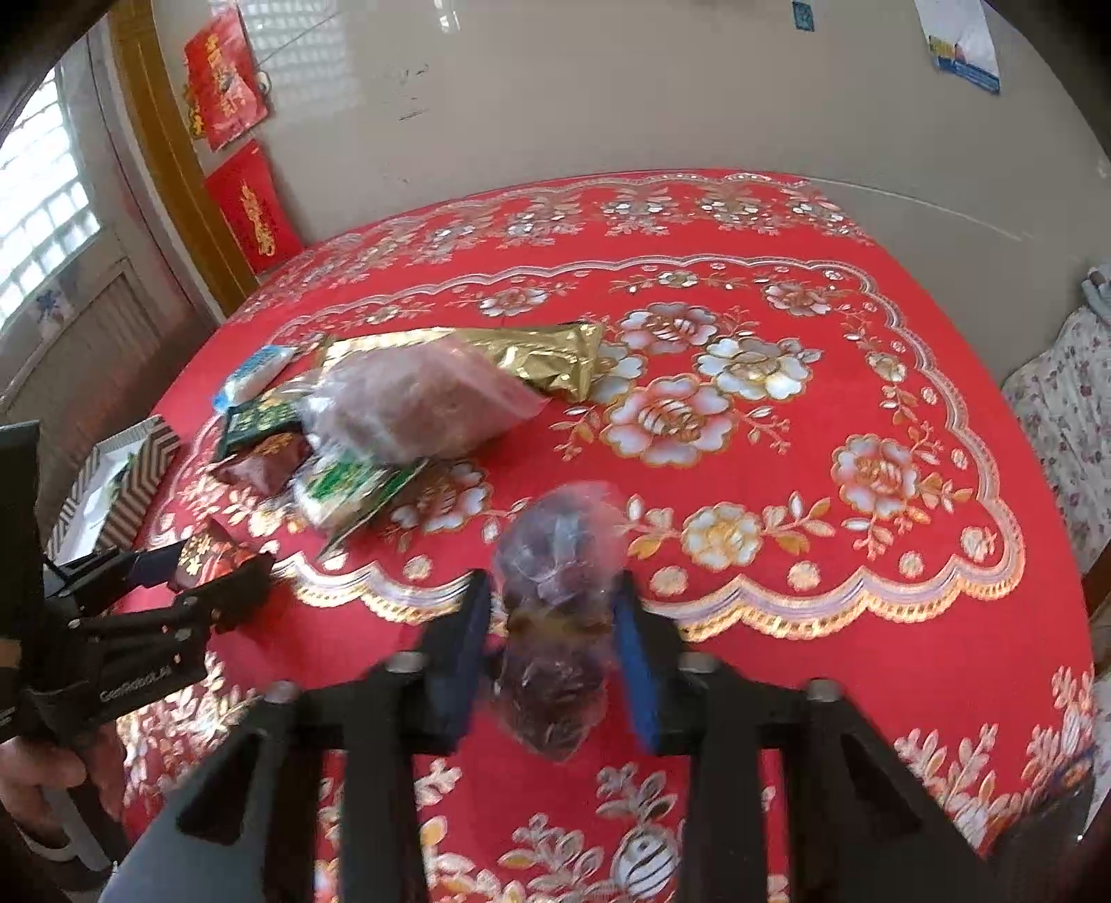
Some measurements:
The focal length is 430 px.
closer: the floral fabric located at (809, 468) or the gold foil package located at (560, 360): The floral fabric.
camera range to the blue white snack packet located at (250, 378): 0.280 m.
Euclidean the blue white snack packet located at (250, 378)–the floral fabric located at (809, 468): 0.381 m.
